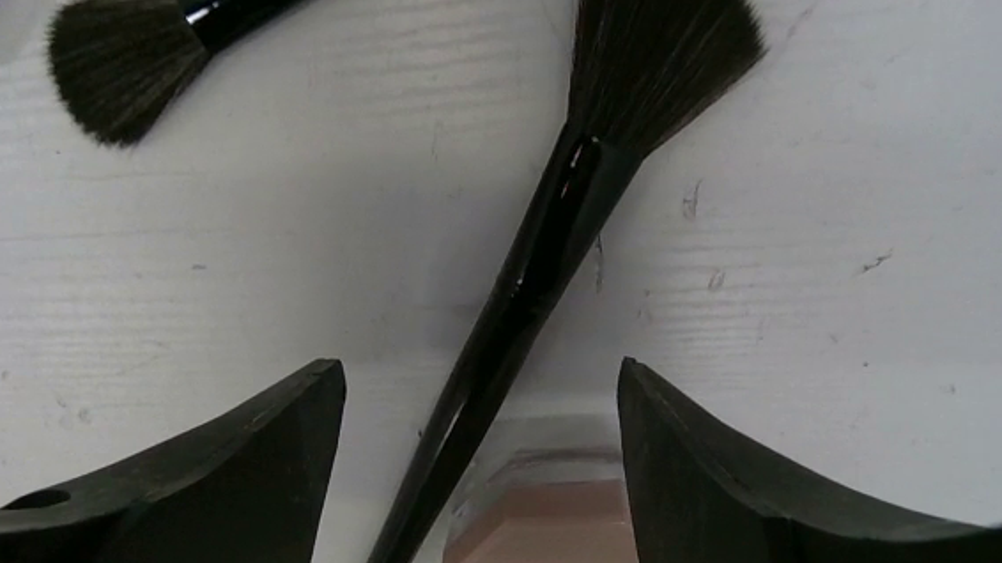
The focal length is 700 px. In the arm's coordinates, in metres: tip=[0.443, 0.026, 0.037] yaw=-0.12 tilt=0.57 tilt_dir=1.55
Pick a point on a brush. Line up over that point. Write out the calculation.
Brush: at (668, 34)
Spot straight below the gripper: (484, 357)
Gap right in the image ≈ 0.037 m
Gap up in the image ≈ 0.070 m
Image right, in the arm's axes = (cos(yaw), sin(yaw)) = (cos(-0.12), sin(-0.12)) = (0.993, -0.120)
Image up, in the arm's axes = (-sin(yaw), cos(yaw)) = (0.120, 0.993)
Move = gap right × image right + gap up × image up = 0.037 × (0.993, -0.120) + 0.070 × (0.120, 0.993) = (0.045, 0.065) m
New position = tip + move = (0.443, 0.026) + (0.045, 0.065) = (0.488, 0.091) m
Distance to move = √(0.045² + 0.065²) = 0.079 m
Lined up before moving (within 0.02 m)? 0.079 ≥ 0.02, so no
